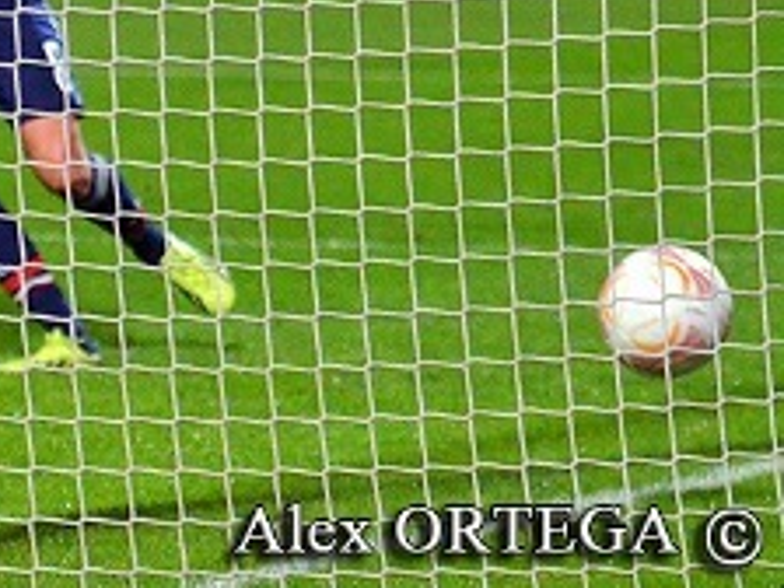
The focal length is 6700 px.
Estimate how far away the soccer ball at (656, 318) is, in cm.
1231.2
